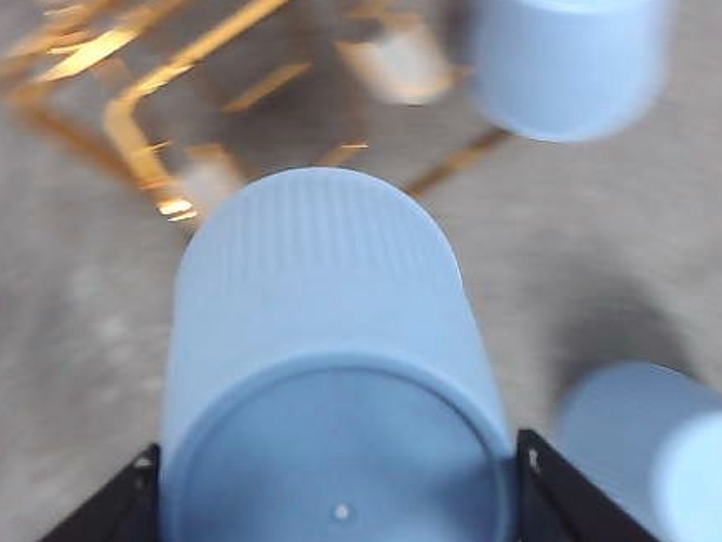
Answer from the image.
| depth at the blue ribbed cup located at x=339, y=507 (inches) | 4.7 |
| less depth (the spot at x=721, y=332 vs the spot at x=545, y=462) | spot at x=545, y=462 |
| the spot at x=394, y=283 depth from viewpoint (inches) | 5.3 |
